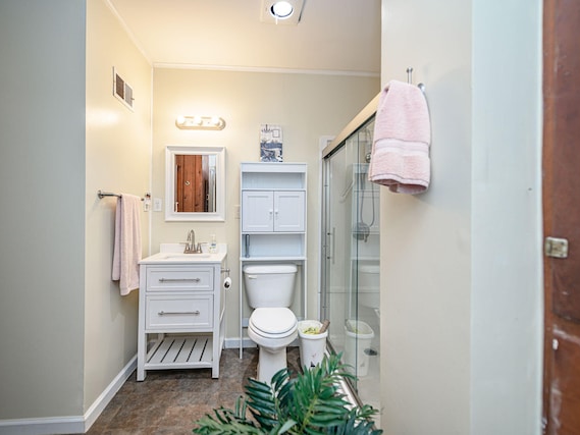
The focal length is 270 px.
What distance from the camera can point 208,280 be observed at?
1931mm

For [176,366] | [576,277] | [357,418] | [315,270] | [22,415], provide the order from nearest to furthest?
[576,277] → [357,418] → [22,415] → [176,366] → [315,270]

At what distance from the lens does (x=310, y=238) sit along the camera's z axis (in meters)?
2.50

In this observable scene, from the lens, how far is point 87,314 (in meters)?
1.44

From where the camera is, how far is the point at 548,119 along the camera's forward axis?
2.10 feet

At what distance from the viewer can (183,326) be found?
189 cm

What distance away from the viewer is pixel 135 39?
6.55 ft

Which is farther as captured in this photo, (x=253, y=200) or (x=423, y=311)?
(x=253, y=200)

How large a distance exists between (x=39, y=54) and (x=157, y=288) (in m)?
1.53

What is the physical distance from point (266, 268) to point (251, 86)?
5.48ft

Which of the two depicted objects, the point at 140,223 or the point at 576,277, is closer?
the point at 576,277

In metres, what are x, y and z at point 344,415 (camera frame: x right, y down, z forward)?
(0.15, 0.56, 0.75)

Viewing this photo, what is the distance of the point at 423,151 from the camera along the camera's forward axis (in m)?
0.79

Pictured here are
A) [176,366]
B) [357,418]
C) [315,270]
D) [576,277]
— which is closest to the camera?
[576,277]

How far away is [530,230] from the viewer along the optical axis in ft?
2.17

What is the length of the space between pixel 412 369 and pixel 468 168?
0.65 meters

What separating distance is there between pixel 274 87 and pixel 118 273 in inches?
79.3

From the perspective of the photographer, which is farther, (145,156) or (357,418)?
(145,156)

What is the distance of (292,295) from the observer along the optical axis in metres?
2.35

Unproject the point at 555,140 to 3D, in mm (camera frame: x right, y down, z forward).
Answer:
(603, -177, 629)

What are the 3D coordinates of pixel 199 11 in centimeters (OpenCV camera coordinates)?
(-61, -137, 175)

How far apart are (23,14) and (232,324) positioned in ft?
8.14

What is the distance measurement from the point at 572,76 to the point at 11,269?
2301mm
